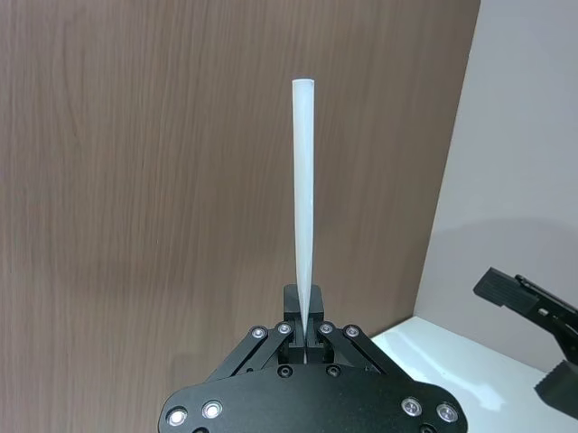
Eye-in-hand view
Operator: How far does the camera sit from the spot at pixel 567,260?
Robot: 592 mm
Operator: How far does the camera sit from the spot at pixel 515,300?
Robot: 219 mm
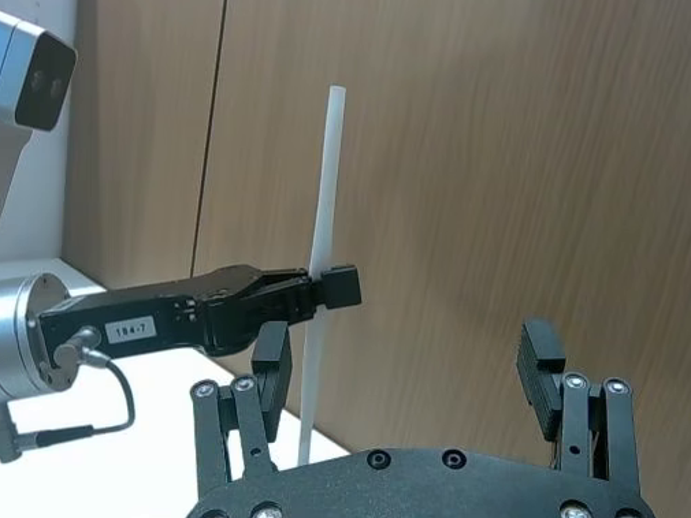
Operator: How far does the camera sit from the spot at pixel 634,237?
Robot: 350 mm
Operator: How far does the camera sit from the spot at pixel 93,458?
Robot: 459 mm
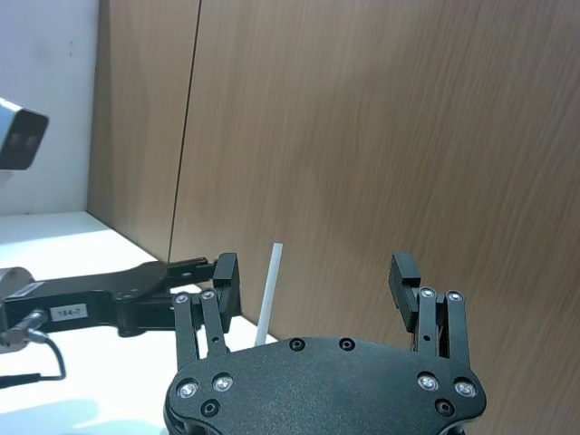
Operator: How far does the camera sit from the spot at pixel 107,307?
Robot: 237 mm
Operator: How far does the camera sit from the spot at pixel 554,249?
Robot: 315 mm
